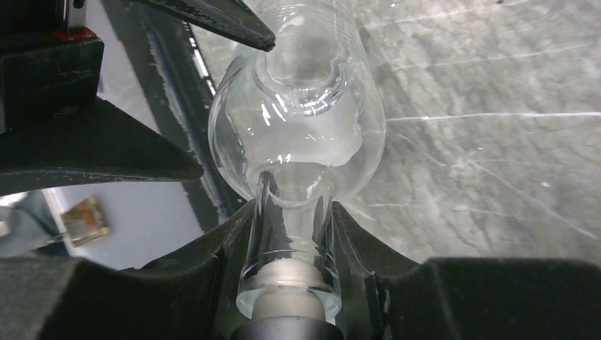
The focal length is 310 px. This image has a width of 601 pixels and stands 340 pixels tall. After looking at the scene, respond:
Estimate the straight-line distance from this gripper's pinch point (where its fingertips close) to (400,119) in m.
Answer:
0.15

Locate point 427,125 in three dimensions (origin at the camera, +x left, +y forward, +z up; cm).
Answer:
(-9.7, 24.7, 3.5)

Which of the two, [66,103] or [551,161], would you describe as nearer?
[66,103]

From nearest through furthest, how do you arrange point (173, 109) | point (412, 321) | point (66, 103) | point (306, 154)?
point (412, 321) → point (306, 154) → point (66, 103) → point (173, 109)

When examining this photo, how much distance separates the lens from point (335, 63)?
138 millimetres

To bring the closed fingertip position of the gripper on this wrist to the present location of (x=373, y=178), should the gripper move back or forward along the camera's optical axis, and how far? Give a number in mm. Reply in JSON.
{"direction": "forward", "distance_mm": 130}

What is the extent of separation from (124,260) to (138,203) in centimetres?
13.8

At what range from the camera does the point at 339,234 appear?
0.10 metres

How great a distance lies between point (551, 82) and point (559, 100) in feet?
0.04

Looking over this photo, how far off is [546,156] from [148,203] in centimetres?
48.4

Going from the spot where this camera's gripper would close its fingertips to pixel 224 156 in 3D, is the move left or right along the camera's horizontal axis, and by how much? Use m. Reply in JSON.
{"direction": "left", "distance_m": 0.034}

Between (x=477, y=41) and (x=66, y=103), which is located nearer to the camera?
(x=66, y=103)

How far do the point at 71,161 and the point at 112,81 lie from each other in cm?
36.9

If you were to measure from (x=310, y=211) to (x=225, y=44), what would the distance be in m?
0.28

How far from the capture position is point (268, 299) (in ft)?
0.28

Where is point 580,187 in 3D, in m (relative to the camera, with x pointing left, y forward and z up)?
(-0.186, 0.206, -0.013)

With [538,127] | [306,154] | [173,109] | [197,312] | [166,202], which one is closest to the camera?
[197,312]

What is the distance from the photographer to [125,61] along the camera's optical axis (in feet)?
1.37

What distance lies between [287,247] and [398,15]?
21.4 cm

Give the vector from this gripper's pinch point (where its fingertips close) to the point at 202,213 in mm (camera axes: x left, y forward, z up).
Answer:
(131, 256, -41)

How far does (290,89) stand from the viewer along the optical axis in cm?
13.2

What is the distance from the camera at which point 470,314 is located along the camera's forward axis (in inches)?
1.19

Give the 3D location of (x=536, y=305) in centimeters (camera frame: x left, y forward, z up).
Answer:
(-2.3, 3.1, -1.4)

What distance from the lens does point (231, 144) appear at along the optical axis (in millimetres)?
144

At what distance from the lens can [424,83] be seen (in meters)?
0.24

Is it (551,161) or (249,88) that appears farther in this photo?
(551,161)

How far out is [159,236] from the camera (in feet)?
1.54
